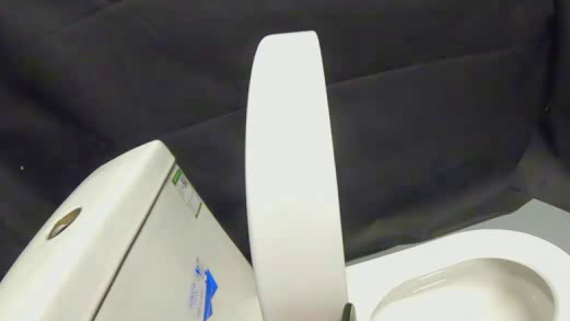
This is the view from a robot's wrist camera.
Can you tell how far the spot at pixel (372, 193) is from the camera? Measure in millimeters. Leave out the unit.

1001

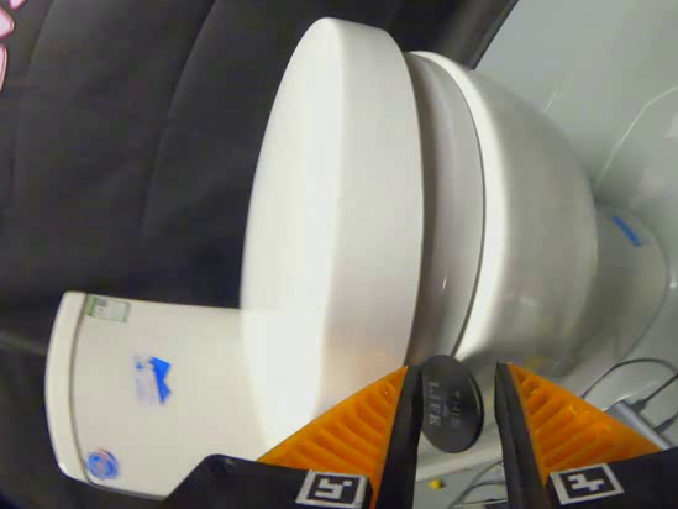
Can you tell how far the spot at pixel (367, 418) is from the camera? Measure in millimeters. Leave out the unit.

118

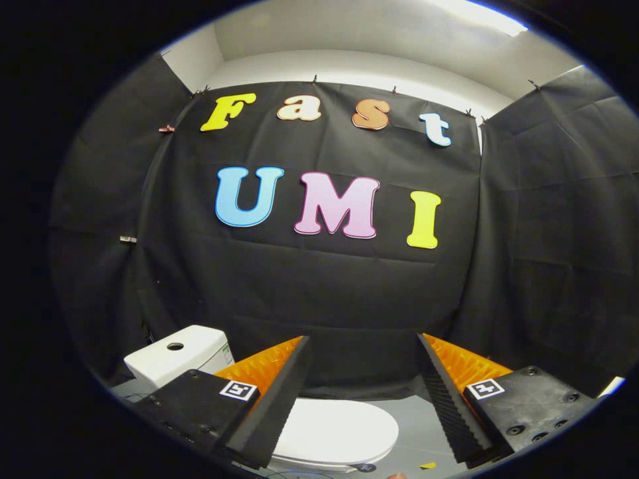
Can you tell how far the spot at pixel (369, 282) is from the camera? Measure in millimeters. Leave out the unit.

944

